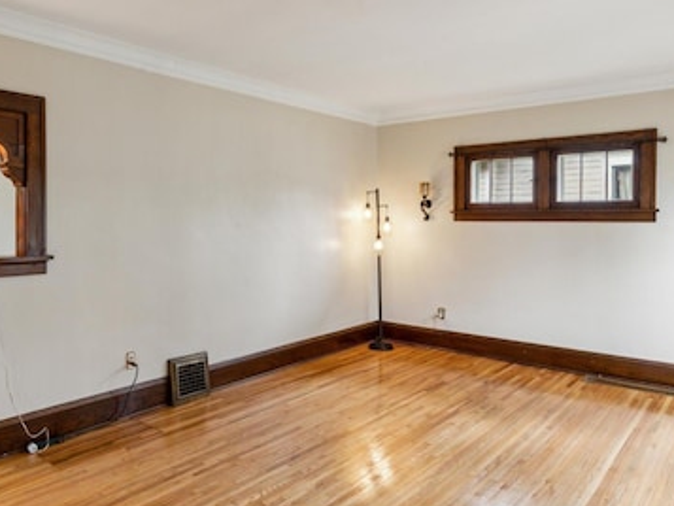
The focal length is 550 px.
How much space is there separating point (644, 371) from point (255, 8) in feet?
15.0

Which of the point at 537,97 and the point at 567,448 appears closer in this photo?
the point at 567,448

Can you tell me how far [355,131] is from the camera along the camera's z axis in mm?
6350

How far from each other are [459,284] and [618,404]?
193 centimetres

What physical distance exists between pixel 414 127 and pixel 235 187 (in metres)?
2.62

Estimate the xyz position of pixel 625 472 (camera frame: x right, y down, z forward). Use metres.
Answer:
(1.61, 1.25, 3.55)

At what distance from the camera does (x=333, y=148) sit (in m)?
5.99

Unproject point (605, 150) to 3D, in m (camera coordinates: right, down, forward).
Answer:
(2.40, -0.97, 5.50)

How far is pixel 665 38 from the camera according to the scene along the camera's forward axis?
13.6ft

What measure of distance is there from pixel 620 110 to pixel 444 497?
3973mm

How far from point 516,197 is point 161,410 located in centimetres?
409

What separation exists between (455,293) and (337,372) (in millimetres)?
1756

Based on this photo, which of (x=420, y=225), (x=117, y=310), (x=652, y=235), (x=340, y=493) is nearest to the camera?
(x=340, y=493)

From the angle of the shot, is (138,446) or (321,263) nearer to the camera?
(138,446)

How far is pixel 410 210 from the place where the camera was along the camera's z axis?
653 cm

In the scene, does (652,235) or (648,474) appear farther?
(652,235)

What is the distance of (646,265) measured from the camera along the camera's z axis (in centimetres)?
536

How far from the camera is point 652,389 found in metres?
5.21

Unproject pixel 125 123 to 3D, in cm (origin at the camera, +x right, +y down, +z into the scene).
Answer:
(-155, -95, 377)

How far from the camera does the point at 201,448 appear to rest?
136 inches

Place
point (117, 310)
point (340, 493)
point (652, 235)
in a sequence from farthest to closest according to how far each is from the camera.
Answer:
point (652, 235) > point (117, 310) > point (340, 493)

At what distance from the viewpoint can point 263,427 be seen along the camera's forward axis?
3.88 m

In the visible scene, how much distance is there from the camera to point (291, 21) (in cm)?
342
